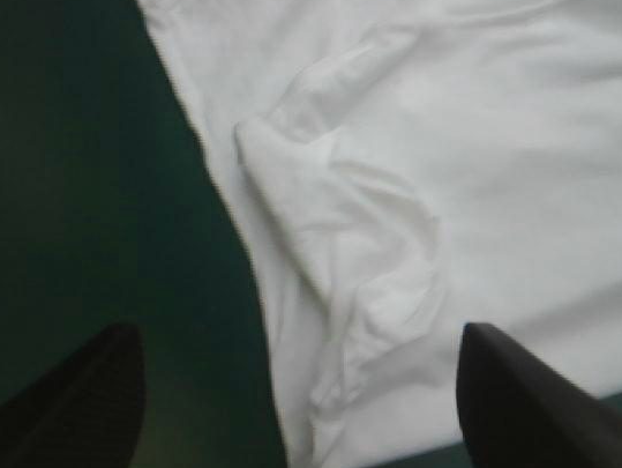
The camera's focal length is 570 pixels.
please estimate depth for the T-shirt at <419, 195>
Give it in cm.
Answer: 31.2 cm or so.
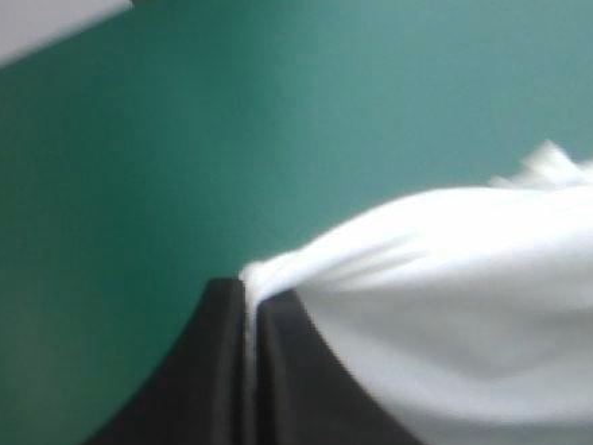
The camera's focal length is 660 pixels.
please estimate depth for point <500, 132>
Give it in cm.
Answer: 51.3 cm or so.
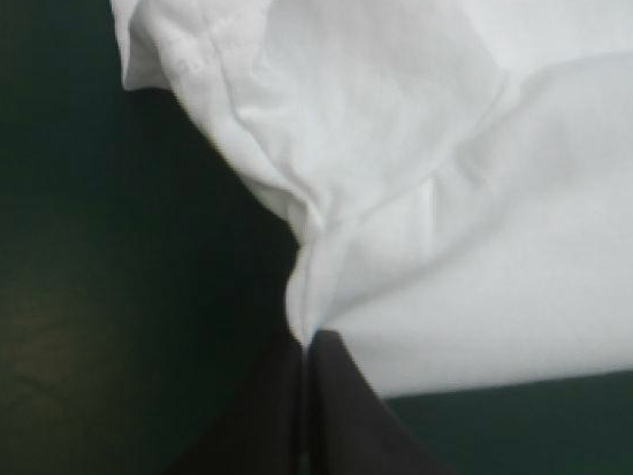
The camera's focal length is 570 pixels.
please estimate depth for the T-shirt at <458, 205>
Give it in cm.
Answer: 17.3 cm or so.
